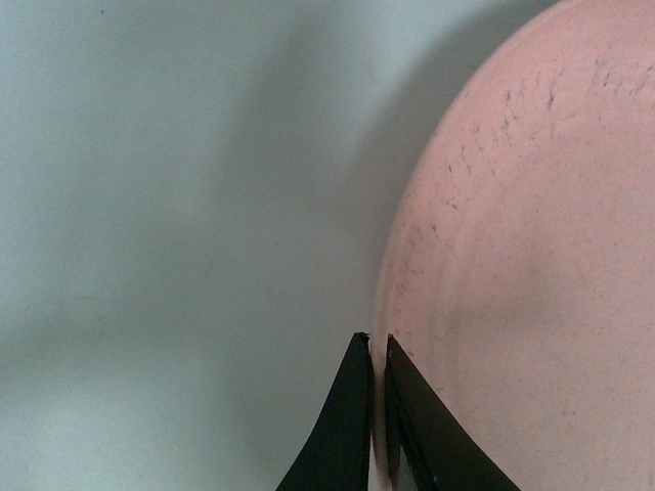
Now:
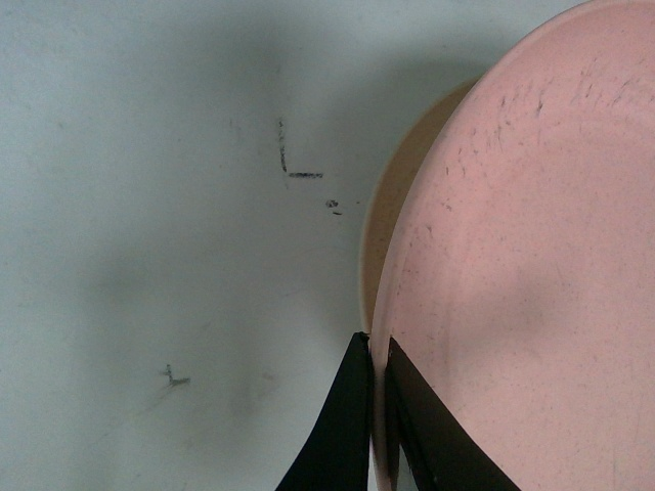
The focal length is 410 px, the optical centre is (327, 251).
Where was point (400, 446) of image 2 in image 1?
on the gripper
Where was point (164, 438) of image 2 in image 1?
out of view
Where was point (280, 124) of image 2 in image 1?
out of view
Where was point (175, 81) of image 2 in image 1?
out of view
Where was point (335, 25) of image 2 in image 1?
out of view
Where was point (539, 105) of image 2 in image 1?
moved
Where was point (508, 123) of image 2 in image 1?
moved
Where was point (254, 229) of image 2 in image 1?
out of view
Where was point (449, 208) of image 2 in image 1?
moved
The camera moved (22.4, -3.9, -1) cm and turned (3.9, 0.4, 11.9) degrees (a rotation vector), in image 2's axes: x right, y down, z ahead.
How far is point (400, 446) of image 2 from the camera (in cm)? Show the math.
Match in image 1: it moves with the camera, so can't triangulate
Estimated depth ≈ 7.6 cm
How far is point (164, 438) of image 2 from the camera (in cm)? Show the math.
Match in image 1: out of view, so can't triangulate
Estimated depth ≈ 16.6 cm
